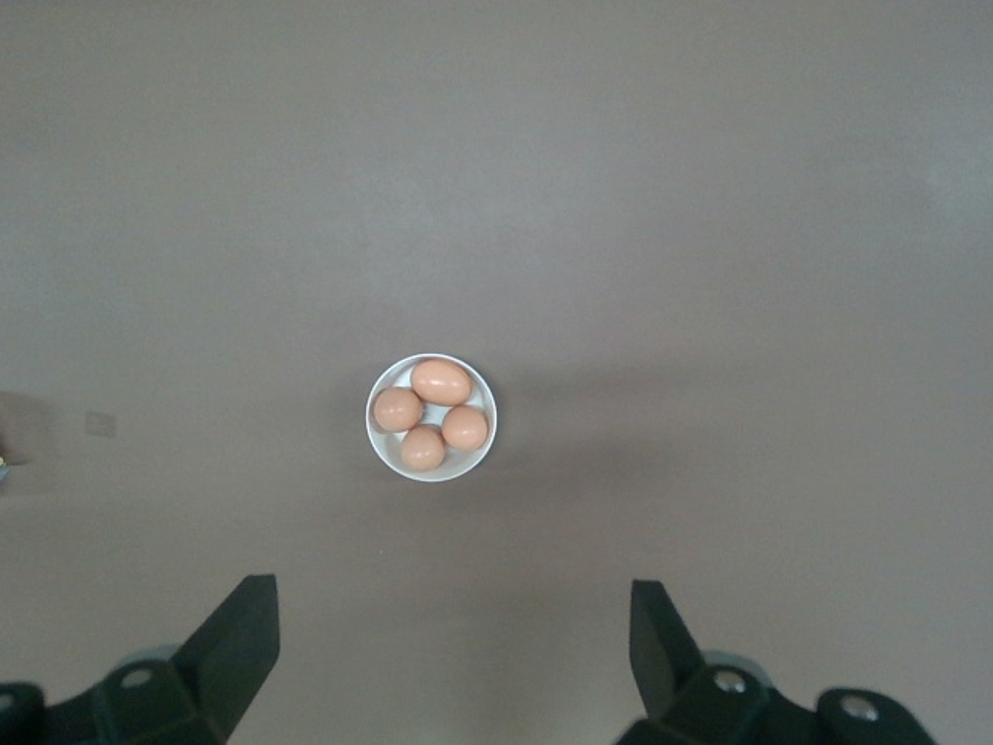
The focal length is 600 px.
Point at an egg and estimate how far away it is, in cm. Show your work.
Position in the image: (439, 381)
Edges: (411, 382), (470, 382)
Size in the image = 470 - 411 = 59 px
Actual size ~ 5.4 cm
Depth = focal length * actual size / size in the image = 600 * 5.4 / 59 = 54.9 cm
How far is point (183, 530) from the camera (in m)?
0.604
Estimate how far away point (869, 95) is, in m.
0.560
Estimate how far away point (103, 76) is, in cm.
54.3
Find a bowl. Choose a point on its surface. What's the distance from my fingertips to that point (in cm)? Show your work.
Where the fingertips would meet: at (460, 593), depth ~ 16.4 cm
Bowl: at (456, 464), depth ~ 56.1 cm
Forward = object depth - fingertip depth = 56.1 - 16.4 = 39.7 cm
Right of the fingertips ~ -3.0 cm
Down from the fingertips ~ 2.4 cm
Straight-line distance = sqrt(forward**2 + right**2 + down**2) = sqrt(39.7**2 + (-3.0)**2 + 2.4**2) = 39.9 cm
